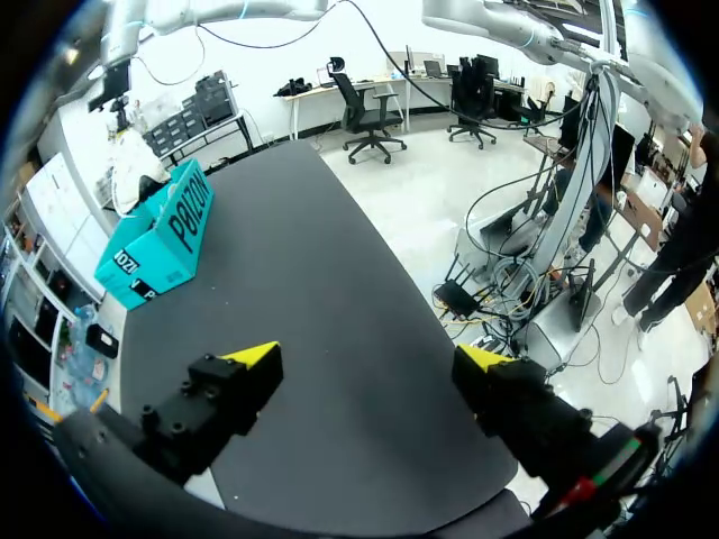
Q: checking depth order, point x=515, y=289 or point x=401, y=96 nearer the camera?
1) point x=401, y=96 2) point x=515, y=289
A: 2)
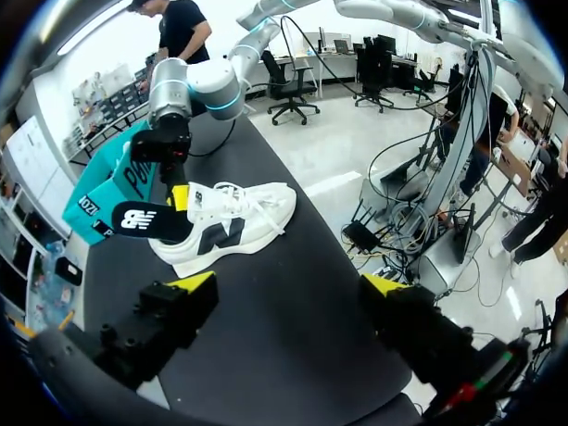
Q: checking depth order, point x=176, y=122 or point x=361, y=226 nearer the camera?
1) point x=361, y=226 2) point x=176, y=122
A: 2)
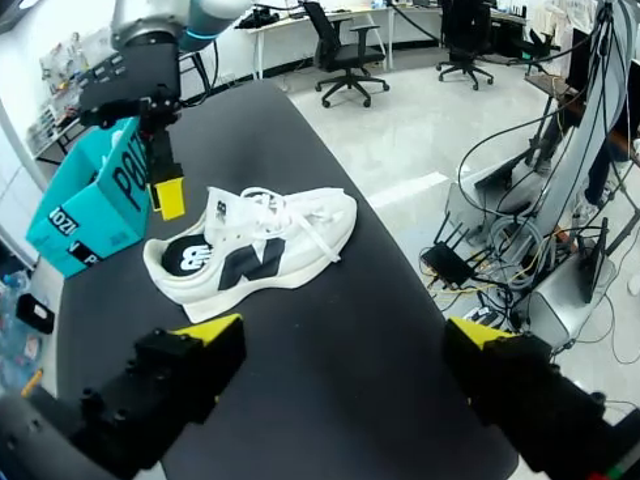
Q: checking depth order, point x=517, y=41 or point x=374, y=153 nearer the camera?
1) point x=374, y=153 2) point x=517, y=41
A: 1)
